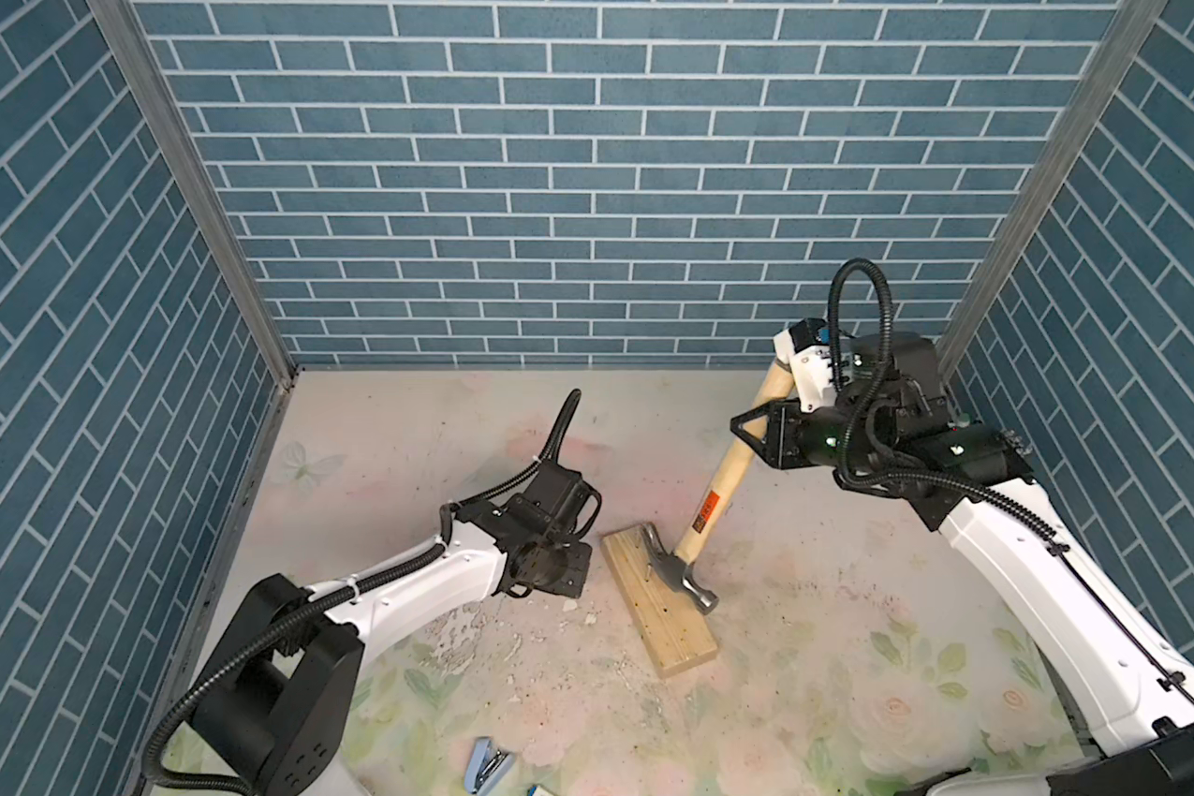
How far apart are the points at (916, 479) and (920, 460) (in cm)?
1.7
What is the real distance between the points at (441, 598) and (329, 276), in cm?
74.0
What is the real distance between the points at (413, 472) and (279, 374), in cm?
36.0
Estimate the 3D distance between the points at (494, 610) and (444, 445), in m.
0.306
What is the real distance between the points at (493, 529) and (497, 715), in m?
0.344
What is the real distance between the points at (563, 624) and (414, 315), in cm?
59.1
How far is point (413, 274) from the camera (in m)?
1.120
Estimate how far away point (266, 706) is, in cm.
45.6
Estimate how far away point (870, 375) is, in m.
0.573
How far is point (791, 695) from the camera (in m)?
0.873
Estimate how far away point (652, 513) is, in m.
1.047
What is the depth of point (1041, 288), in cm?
100.9
